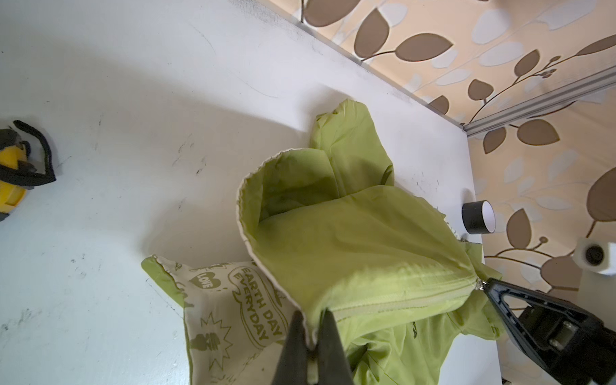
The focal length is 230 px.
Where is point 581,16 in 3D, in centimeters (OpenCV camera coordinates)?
(51.2, -30.8, 41.5)

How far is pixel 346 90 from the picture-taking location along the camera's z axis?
0.45 m

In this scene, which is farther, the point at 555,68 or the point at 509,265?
the point at 509,265

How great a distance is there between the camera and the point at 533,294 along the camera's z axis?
0.22 metres

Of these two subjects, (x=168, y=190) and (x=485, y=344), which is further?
(x=485, y=344)

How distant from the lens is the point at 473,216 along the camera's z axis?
60.4 cm

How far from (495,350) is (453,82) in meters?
0.69

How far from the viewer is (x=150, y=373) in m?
0.22

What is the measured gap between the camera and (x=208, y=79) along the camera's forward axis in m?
0.30

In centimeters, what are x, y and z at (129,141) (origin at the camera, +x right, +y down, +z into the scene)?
(-18.6, -5.0, 24.1)

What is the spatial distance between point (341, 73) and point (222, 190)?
0.32 metres

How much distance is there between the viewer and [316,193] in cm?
32.7

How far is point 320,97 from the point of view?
1.331 feet

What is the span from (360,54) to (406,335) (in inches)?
20.91

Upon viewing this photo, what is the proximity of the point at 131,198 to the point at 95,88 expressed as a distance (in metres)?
0.11

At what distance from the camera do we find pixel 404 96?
0.56 meters

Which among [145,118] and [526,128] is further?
[526,128]

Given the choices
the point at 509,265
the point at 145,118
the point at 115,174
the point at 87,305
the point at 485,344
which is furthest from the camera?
the point at 509,265

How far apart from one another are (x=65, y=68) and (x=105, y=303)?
0.21m

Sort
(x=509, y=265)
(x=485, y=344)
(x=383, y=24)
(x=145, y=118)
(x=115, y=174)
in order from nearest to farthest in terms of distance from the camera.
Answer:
1. (x=115, y=174)
2. (x=145, y=118)
3. (x=383, y=24)
4. (x=485, y=344)
5. (x=509, y=265)

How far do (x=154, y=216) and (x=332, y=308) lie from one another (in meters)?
0.23

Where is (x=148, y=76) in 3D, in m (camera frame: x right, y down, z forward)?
(-0.180, -0.123, 0.262)

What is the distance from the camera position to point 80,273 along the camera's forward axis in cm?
20.4
